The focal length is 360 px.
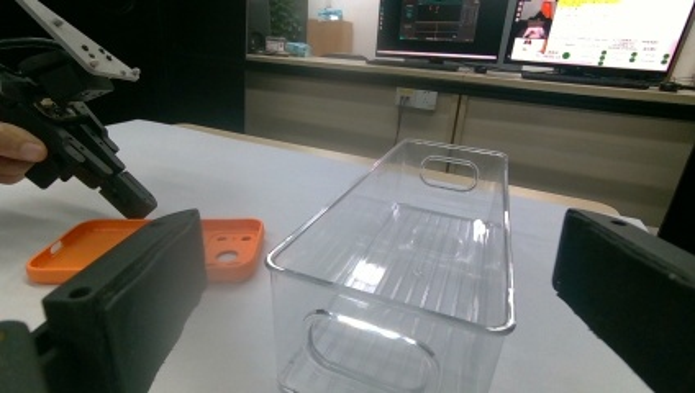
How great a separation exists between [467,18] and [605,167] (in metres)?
0.883

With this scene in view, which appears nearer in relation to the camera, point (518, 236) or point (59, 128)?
point (59, 128)

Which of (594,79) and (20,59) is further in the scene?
(594,79)

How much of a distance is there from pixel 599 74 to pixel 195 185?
1710mm

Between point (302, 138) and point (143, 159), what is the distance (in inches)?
52.03

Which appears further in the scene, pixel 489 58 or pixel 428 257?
pixel 489 58

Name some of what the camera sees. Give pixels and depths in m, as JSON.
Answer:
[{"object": "empty bin", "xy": [394, 238], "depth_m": 0.320}, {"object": "case", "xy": [233, 246], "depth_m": 0.291}]

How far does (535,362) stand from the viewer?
7.92 inches

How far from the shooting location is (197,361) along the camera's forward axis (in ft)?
0.621

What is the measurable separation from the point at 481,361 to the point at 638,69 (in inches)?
71.18

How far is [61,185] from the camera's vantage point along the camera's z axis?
0.381 meters

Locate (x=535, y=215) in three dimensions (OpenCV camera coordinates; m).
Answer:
(0.206, 0.021, 0.387)

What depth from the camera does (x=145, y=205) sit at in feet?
0.983

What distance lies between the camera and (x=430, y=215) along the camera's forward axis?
36.7 centimetres

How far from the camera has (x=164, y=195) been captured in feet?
1.243

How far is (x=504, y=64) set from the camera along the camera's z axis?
1638 mm

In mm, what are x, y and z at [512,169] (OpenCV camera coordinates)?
(690, -110, 1482)

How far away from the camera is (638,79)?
1434 millimetres
